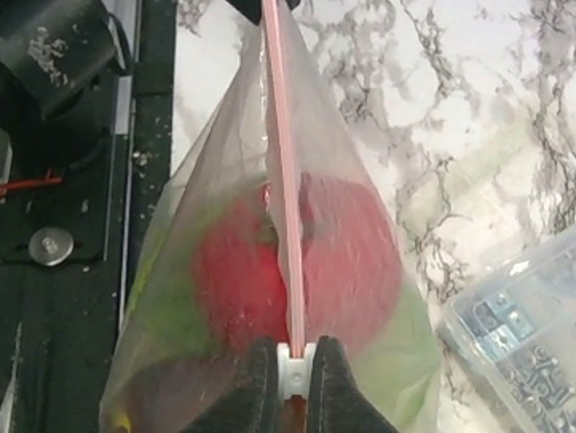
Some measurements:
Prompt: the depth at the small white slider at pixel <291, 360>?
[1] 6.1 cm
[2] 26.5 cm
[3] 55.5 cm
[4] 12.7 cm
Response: [4] 12.7 cm

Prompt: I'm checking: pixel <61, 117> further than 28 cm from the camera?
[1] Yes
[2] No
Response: [1] Yes

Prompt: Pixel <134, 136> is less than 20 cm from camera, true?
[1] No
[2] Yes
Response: [1] No

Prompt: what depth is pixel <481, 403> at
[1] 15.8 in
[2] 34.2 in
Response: [1] 15.8 in

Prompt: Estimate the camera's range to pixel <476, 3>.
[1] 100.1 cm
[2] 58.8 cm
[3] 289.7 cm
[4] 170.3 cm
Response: [2] 58.8 cm

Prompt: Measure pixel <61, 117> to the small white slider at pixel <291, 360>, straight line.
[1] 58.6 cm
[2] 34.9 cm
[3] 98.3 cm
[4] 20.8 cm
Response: [2] 34.9 cm

